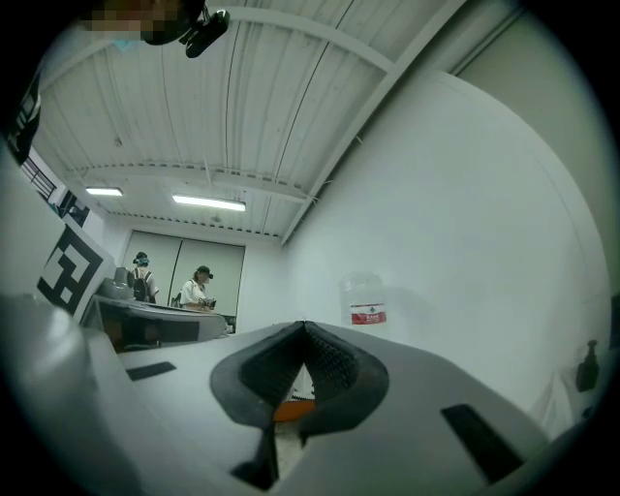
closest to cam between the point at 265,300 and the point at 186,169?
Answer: The point at 186,169
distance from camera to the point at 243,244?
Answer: 3.49 m
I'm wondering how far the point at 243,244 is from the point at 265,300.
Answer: 1.49 m
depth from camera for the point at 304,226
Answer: 2.73 m
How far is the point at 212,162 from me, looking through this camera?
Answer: 1.62 m
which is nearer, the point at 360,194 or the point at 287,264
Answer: The point at 360,194
